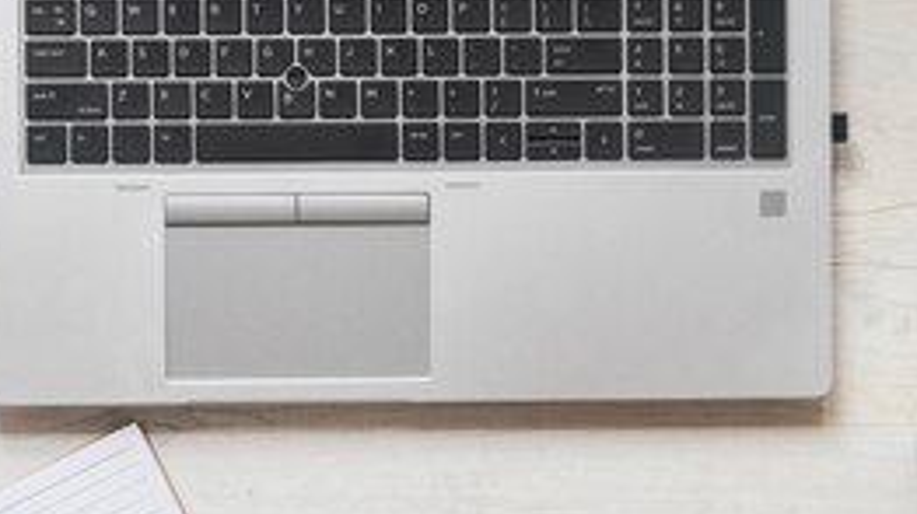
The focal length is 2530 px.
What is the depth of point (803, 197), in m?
1.07
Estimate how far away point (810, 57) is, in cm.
107.5
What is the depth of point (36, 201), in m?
1.06
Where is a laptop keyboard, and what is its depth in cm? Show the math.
Location: (407, 47)
Edge pixels: (29, 47), (778, 40)
Apparent size = √((778 - 29)² + (47 - 40)²) = 749 px
True size ≈ 31.8 cm
Depth = focal length · true size / apparent size = 2530 · 31.8 / 749 = 107.4 cm
